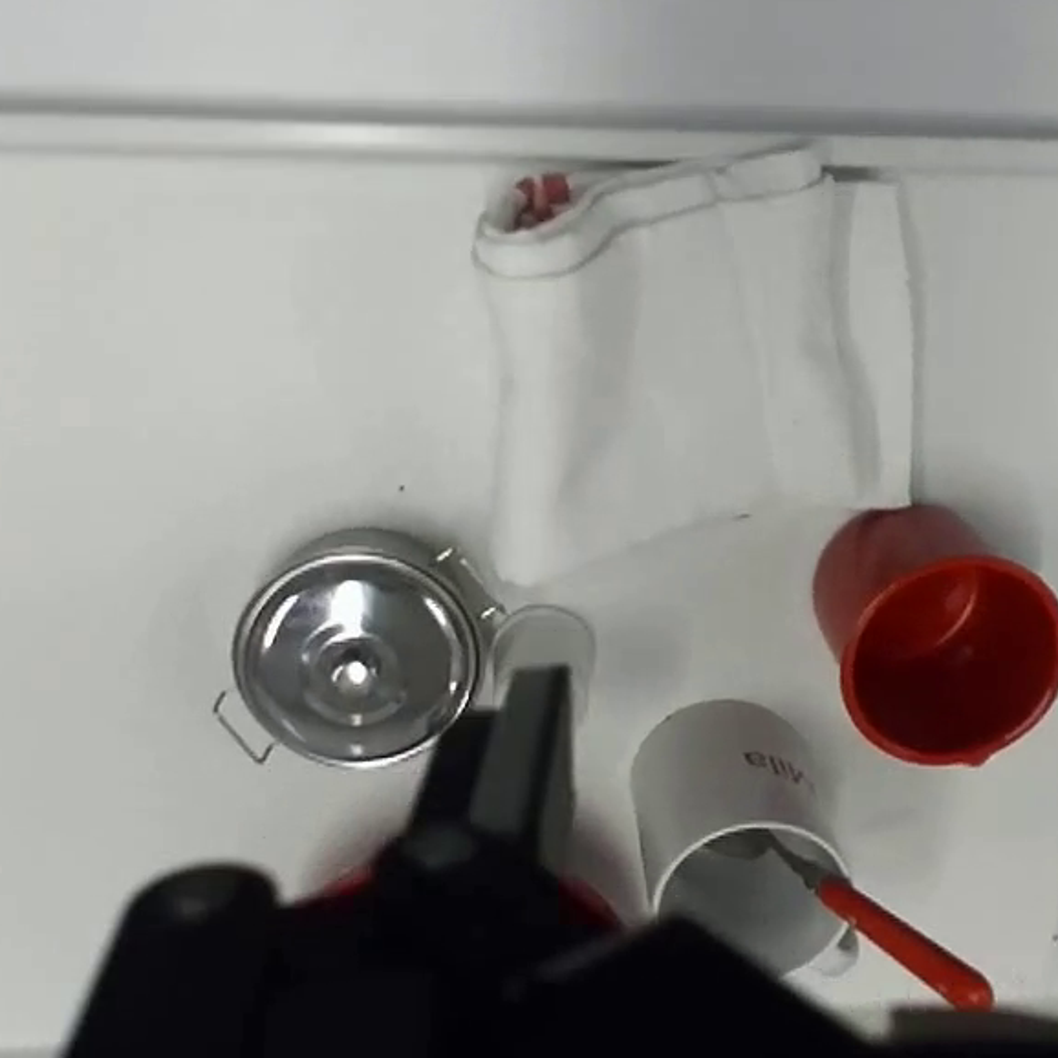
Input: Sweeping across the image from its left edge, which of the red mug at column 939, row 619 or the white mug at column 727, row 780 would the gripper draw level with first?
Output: The white mug
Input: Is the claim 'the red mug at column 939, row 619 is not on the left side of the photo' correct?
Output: Yes
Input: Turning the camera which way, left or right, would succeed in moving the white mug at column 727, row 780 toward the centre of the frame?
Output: Right
